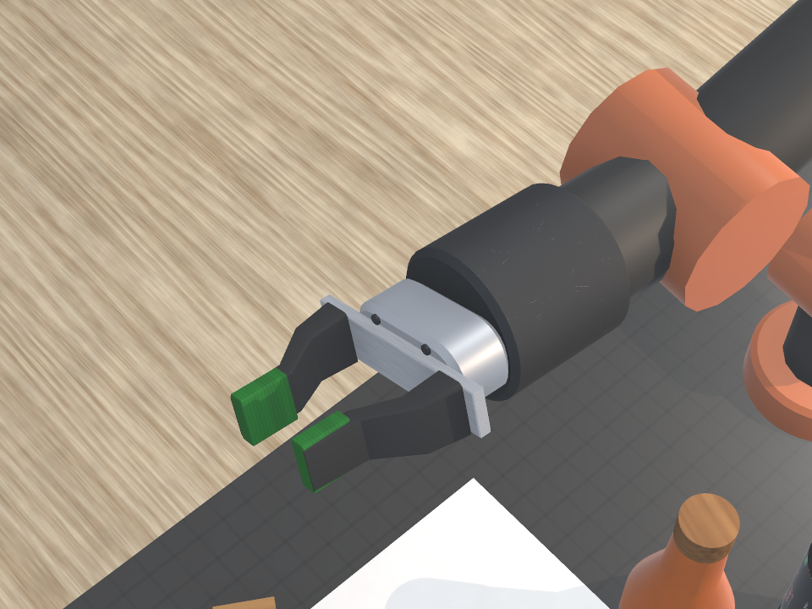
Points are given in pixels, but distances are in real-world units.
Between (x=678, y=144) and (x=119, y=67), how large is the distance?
63.15 inches

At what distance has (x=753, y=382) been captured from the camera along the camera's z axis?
3.408 feet

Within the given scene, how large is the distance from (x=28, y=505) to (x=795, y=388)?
40.53 inches

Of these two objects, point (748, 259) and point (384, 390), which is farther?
point (384, 390)

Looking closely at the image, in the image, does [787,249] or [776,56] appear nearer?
[776,56]

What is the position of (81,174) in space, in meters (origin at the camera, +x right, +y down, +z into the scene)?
(-0.439, -0.176, 2.045)

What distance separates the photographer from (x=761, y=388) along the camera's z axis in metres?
1.028

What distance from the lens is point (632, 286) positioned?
66.4cm

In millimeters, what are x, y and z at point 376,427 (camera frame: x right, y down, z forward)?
(-11, 48, 591)

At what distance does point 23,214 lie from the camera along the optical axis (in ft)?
6.574

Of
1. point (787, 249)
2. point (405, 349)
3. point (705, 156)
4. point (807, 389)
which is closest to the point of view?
point (405, 349)

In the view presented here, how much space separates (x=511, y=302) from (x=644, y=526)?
1.389ft

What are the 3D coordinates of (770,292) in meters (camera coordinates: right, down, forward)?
(0.267, -0.009, 1.109)

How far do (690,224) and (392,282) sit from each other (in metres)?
1.290

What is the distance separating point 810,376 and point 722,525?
11.97 inches

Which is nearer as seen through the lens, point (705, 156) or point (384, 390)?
point (705, 156)

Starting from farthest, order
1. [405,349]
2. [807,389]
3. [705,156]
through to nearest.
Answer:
[807,389] → [705,156] → [405,349]

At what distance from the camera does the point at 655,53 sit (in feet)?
7.182

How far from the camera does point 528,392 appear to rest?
1.056m

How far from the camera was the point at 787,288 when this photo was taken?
0.966m

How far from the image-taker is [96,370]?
6.107 ft

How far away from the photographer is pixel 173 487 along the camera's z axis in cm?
176.8

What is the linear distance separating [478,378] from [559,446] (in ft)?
1.416
